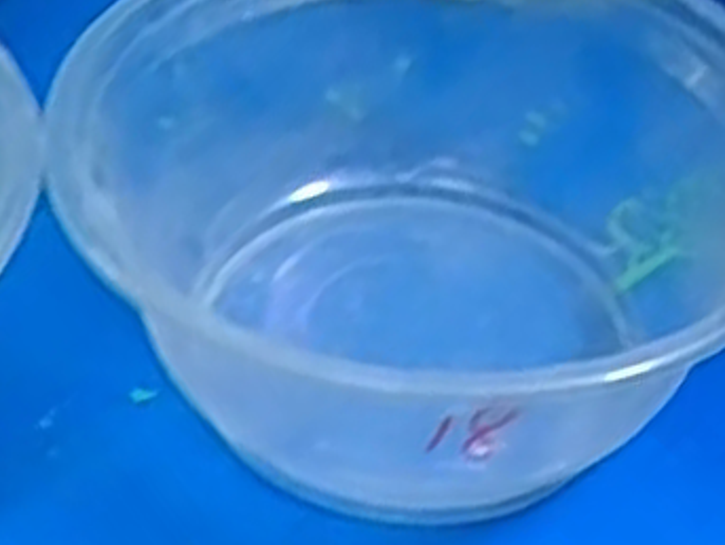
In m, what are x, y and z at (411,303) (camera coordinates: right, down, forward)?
(0.010, 0.007, 0.329)

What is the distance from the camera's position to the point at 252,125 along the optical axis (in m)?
0.331

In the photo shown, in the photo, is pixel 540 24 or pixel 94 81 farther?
pixel 540 24

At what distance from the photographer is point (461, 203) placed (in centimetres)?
34.6

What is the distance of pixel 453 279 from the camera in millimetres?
336

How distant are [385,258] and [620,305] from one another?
50mm

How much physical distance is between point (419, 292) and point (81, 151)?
8.7cm

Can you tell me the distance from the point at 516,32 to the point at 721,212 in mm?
62

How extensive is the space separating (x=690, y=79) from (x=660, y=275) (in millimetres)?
40

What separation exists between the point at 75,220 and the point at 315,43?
0.090m

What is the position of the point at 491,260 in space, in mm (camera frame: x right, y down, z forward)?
(28, -2, 341)

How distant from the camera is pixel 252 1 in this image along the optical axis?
31.9 cm

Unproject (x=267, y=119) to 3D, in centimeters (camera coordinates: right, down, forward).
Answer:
(-2.0, -3.2, 33.2)

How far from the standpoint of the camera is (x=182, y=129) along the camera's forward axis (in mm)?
317

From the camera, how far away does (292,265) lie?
327mm

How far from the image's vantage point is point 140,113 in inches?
12.03

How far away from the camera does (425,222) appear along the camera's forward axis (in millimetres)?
344

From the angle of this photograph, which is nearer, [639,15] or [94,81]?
[94,81]

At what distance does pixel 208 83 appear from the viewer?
0.320 m
